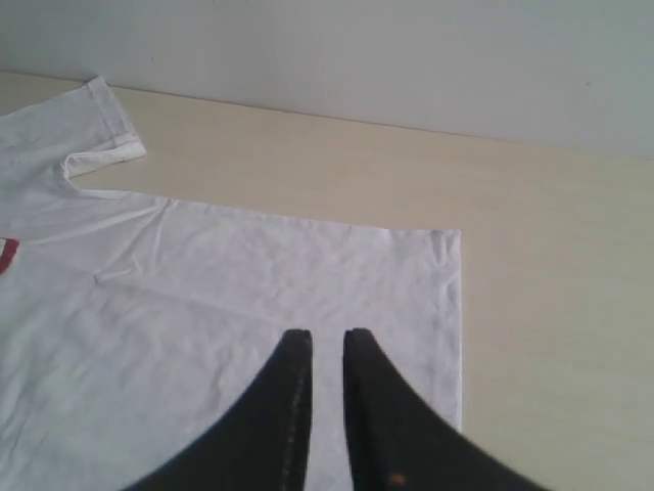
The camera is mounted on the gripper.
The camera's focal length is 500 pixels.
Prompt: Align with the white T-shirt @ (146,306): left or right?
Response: Left

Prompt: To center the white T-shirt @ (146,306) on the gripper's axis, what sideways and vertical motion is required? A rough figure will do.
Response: Left 151 mm, down 140 mm

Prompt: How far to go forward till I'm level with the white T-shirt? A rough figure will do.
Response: ~281 mm

